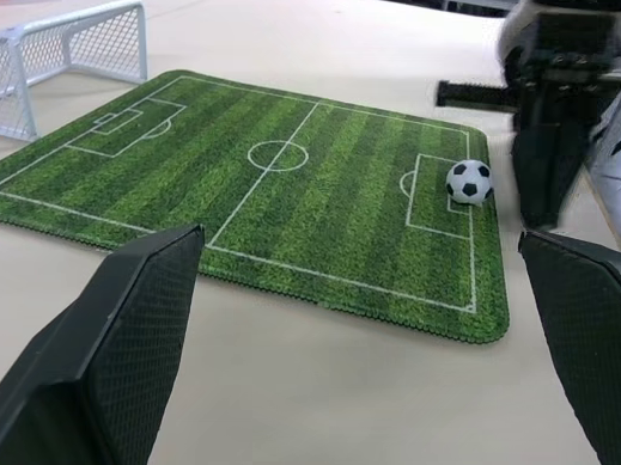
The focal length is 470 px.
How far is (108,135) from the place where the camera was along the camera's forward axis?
26.6cm

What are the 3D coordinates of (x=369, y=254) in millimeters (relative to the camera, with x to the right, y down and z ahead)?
(24, 9, 196)

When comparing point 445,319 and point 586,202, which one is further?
point 586,202

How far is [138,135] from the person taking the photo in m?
0.269

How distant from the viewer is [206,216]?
0.209 meters

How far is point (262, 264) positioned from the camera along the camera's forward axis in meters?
0.186

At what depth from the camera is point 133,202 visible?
0.215m

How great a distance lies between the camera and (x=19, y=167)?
0.758 ft

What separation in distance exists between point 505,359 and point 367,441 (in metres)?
0.059

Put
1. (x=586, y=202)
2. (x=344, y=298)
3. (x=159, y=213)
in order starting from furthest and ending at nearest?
(x=586, y=202), (x=159, y=213), (x=344, y=298)

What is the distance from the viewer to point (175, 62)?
38.4 centimetres

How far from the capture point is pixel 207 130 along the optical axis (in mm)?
283

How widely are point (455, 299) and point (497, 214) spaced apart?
0.074 metres

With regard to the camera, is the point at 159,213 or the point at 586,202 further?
the point at 586,202

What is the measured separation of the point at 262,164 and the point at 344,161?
0.045 m

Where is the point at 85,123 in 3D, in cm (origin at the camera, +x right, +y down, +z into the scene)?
(-13.1, -6.4, 27.7)

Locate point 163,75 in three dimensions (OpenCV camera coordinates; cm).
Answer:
(-11.0, -11.8, 35.3)

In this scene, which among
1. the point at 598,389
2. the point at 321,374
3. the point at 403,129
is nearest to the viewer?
the point at 598,389

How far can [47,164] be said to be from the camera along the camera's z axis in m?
0.236

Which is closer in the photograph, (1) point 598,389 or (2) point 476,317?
(1) point 598,389

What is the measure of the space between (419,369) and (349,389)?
2.5 centimetres

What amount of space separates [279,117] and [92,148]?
11.4cm

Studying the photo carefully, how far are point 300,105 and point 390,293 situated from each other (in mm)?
191
